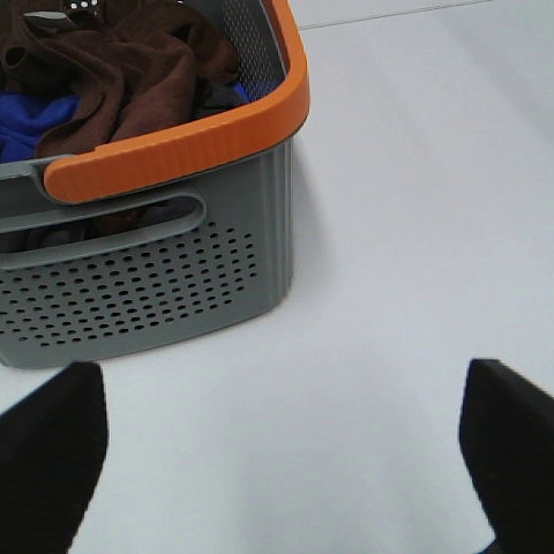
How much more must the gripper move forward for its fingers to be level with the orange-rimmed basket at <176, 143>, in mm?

169 mm

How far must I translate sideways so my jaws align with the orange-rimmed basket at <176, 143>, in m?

0.048 m to the left

